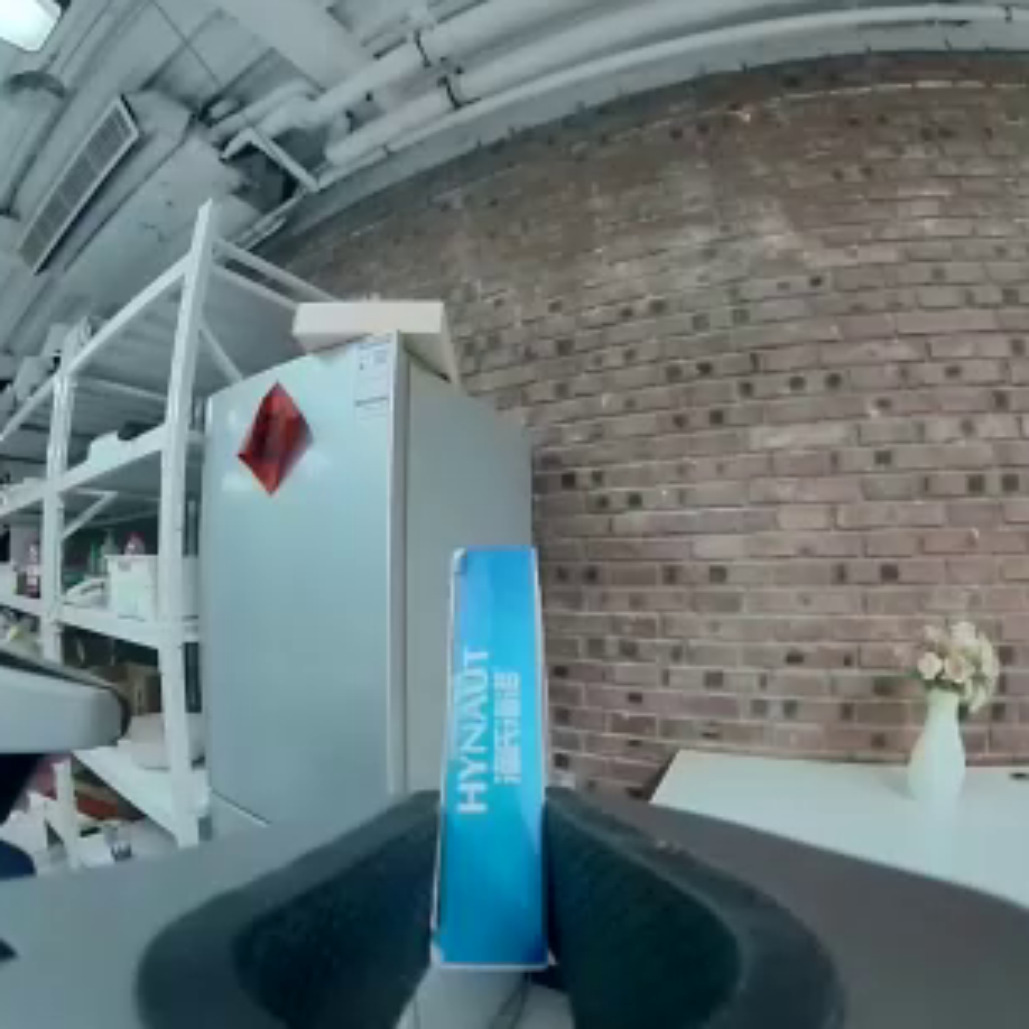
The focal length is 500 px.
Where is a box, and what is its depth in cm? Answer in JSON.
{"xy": [489, 744], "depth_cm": 11.0}
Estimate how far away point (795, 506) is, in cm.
98.5
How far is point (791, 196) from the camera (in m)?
0.97
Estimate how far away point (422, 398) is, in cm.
81.6
